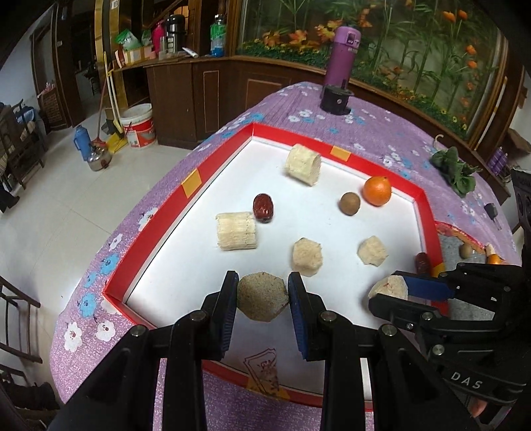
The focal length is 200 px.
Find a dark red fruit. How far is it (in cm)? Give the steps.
Pixel: (262, 204)
Opposite edges: (263, 193), (263, 222)
Size in pixels = 222 − 193 = 29 px
Actual size ≈ 2.5 cm
Distance from the camera = focal length × actual size / size in pixels = 200 × 2.5 / 29 = 17.2 cm
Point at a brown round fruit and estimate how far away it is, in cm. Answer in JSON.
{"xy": [349, 204], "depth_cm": 18.6}
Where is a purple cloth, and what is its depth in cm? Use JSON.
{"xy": [373, 127], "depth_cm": 38.9}
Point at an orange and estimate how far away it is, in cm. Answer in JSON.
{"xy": [377, 187], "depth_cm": 19.7}
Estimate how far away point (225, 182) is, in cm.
20.9
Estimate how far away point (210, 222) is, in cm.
17.6
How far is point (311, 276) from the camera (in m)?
0.153
